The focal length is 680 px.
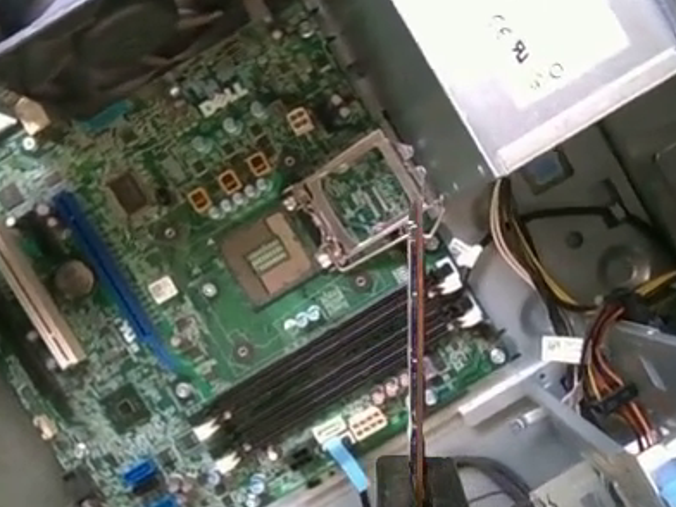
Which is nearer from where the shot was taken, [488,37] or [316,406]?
[488,37]

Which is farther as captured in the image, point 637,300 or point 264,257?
point 264,257

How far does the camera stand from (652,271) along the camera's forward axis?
14.74 inches

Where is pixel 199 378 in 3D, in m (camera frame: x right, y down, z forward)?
(-0.075, 0.068, 0.371)

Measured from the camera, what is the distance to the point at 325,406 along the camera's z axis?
0.37 metres

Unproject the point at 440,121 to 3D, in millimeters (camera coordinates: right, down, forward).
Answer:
(38, -49, 256)

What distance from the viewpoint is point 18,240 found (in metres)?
0.37

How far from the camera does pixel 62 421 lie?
37.4 cm

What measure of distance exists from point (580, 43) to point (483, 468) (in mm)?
240

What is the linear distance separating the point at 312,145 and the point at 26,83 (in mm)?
149

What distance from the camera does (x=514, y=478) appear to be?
373mm

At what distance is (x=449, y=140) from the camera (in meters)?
0.26

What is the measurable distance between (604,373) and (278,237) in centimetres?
18.5

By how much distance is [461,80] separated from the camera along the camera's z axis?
0.742 ft

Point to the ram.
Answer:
(414,366)

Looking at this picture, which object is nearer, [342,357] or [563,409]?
[563,409]

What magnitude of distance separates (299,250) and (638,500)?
0.20 meters

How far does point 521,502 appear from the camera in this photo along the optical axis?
355 millimetres
